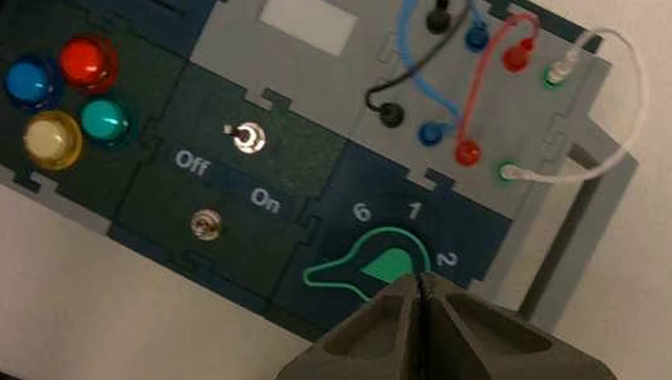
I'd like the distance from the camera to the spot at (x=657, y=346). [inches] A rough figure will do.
Around 14 inches.
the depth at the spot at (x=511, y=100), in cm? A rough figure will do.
27 centimeters.
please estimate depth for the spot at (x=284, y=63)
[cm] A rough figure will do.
The camera is 29 centimeters from the spot at (x=284, y=63).
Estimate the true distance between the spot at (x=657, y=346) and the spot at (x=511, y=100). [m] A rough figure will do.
Looks like 0.21 meters.
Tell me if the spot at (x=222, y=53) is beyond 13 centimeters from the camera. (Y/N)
Y.
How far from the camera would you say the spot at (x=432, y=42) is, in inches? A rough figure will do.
I'd say 11 inches.
